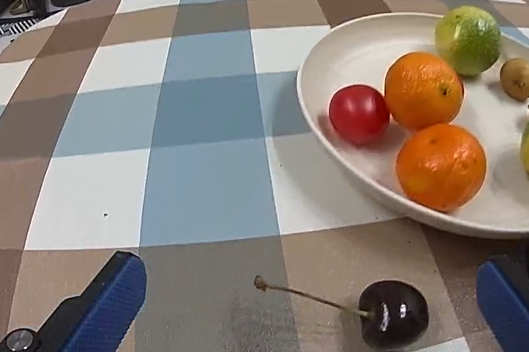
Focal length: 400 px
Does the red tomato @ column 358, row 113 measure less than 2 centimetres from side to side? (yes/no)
no

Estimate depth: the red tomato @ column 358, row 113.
Estimated at 27.2 centimetres.

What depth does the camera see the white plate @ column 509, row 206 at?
Roughly 25.3 centimetres from the viewpoint.

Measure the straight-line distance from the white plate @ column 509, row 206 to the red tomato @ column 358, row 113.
That's roughly 12.7 centimetres.

